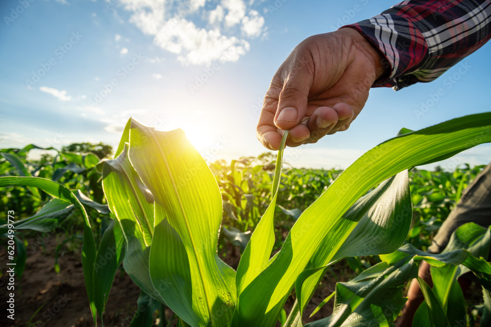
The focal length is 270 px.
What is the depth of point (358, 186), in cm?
15.7
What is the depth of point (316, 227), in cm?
16.6
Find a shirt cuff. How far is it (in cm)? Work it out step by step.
Location: (395, 47)
Edges: (377, 16), (415, 82)
Size in pixels = sqrt((415 - 377)^2 + (82 - 16)^2) = 76 px
True size: about 9.0 cm
Depth = focal length * true size / size in pixels = 270 * 9.0 / 76 = 32.0 cm
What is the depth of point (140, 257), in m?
0.20
